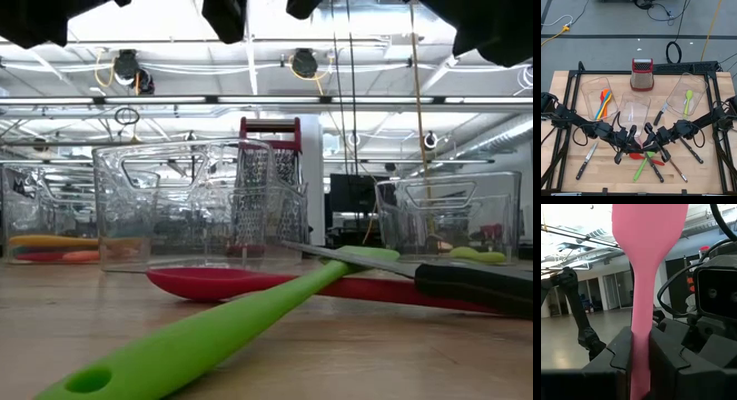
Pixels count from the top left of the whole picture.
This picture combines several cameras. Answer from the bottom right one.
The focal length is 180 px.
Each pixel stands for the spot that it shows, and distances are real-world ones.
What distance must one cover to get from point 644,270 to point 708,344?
75 mm

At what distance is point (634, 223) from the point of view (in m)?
0.093

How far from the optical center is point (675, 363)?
64 mm

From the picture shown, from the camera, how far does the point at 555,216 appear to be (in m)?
3.647

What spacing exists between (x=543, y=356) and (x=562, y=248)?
3.347 meters

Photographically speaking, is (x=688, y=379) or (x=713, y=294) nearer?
(x=688, y=379)

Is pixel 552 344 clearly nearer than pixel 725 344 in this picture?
No

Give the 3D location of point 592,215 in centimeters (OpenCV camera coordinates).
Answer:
(-107.8, -198.9, 393.8)

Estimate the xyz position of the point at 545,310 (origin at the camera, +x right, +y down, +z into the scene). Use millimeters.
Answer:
(-3304, 299, 5866)

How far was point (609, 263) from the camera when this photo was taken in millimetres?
5866

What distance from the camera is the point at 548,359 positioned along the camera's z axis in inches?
123.10

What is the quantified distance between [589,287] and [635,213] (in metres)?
5.973

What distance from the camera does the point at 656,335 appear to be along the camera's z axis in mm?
91

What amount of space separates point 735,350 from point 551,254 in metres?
6.009

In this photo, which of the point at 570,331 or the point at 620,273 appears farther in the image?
the point at 620,273

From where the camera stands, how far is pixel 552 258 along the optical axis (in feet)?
17.466

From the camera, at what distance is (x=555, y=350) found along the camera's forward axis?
355.2cm
